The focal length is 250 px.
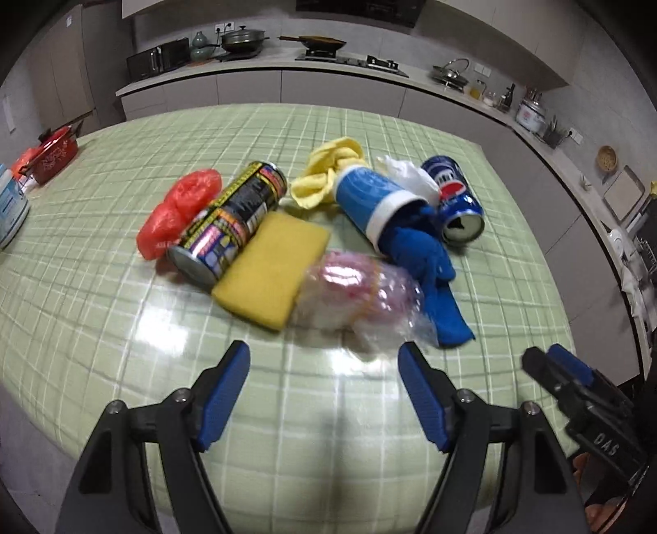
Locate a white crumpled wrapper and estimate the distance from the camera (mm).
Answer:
(407, 174), 239 mm

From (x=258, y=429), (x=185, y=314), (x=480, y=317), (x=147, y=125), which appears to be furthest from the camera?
(x=147, y=125)

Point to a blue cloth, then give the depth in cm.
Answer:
(427, 263), 19.1 cm

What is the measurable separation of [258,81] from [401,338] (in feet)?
5.653

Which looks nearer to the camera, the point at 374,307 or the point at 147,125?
the point at 374,307

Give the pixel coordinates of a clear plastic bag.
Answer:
(361, 295)

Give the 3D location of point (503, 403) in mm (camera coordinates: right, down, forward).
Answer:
(178, 120, 175)

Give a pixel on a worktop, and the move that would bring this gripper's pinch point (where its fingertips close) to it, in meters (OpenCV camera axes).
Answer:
(123, 254), offset (-0.225, -0.064, 0.089)

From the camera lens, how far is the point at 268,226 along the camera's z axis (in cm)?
22.3

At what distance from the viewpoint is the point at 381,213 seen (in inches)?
7.90

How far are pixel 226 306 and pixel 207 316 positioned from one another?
24mm

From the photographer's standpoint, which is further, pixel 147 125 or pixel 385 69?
pixel 385 69

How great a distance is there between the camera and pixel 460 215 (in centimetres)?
22.7

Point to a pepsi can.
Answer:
[453, 201]

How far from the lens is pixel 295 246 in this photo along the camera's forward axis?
8.43 inches

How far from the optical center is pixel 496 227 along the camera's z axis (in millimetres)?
308

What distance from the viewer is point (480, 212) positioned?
221 millimetres

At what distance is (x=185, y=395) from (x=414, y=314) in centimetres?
16.5

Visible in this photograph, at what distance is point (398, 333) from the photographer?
18.3 cm

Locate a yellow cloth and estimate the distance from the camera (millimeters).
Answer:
(328, 172), 262 millimeters

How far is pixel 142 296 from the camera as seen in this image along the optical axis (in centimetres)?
19.7

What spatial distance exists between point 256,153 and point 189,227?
207mm

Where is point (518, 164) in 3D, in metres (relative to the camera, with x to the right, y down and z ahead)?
(1.383, -0.814, 1.205)
